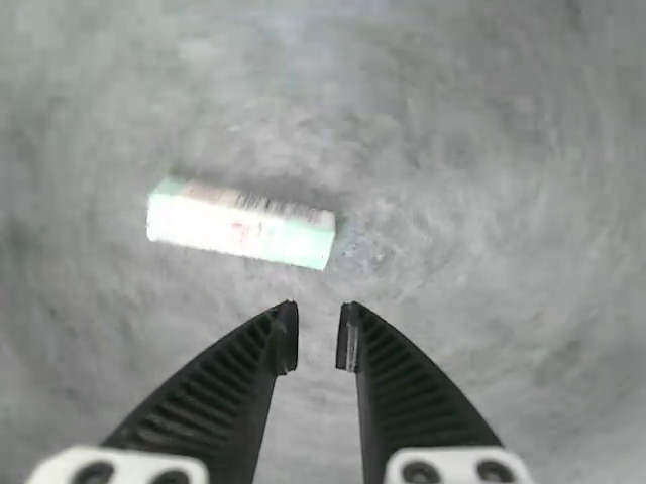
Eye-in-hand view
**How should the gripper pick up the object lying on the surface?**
Gently, across its narrow sides.

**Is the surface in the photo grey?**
Yes, it is grey.

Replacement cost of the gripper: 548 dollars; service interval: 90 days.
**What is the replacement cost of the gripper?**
The replacement cost of the gripper is 548 dollars.

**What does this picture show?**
A small white and pale green box lies on a mottled grey surface, with the two black ridged fingers of a gripper reaching in from the bottom.

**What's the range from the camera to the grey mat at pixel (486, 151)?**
Roughly 0.148 m from the viewpoint.

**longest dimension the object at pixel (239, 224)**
Probably 0.059 m.

